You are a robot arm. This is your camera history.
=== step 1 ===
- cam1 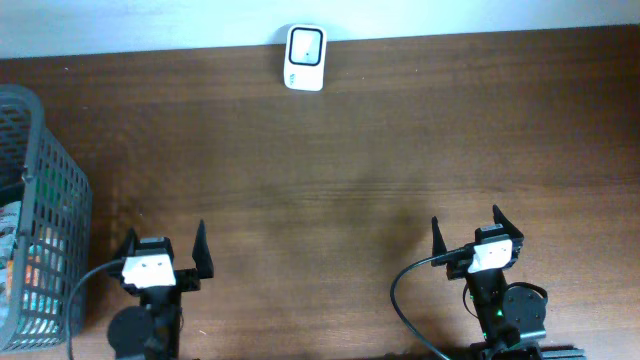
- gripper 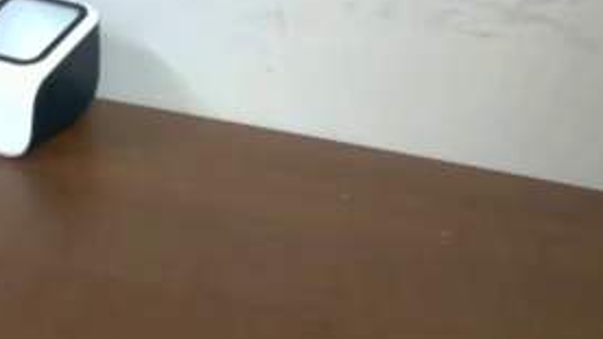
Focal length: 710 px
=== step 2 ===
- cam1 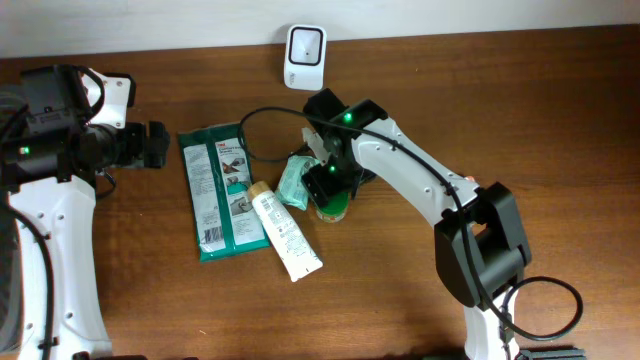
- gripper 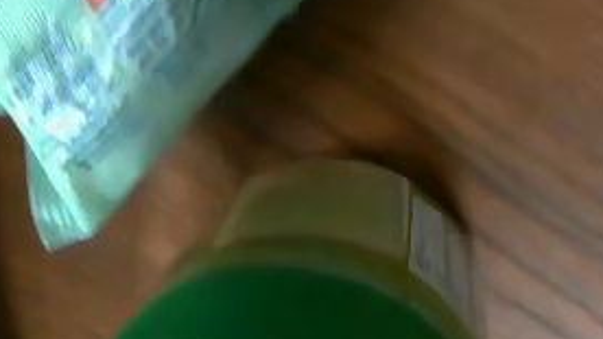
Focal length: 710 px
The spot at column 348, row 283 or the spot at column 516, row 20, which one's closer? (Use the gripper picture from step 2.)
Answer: The spot at column 348, row 283
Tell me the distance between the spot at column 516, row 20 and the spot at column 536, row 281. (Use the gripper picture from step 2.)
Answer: About 2.3 in
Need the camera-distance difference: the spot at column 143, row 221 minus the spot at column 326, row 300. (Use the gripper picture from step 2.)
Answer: About 3.3 in
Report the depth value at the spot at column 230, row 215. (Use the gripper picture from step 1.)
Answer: About 19.4 in
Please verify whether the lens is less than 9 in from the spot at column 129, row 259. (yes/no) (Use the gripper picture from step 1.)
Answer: No
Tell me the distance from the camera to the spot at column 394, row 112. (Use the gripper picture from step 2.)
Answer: About 6.2 in
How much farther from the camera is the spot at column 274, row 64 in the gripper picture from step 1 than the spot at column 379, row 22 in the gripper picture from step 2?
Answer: 18.3 in
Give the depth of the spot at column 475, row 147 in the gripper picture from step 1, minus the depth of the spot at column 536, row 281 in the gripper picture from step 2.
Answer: 18.2 in
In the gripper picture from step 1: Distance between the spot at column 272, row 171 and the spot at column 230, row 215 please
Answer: About 3.1 in
